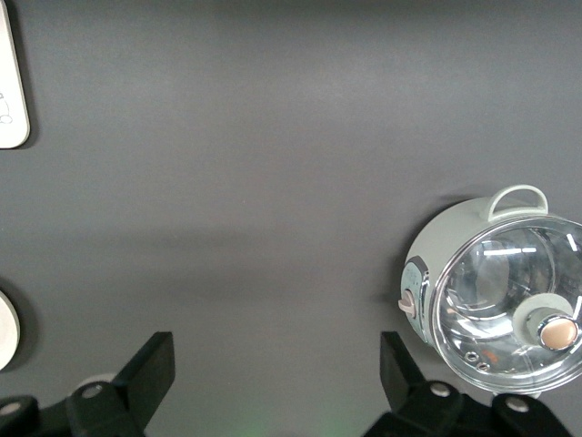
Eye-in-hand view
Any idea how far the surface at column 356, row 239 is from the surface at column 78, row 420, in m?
Somewhere around 0.481 meters.
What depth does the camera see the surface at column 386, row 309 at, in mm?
I'd estimate 577 millimeters.
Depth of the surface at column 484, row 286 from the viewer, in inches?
21.2 inches, roughly.
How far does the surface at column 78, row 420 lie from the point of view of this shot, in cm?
Its depth is about 9.5 centimeters.
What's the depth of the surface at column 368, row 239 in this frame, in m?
Close to 0.549 meters.
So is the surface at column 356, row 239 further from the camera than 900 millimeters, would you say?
No
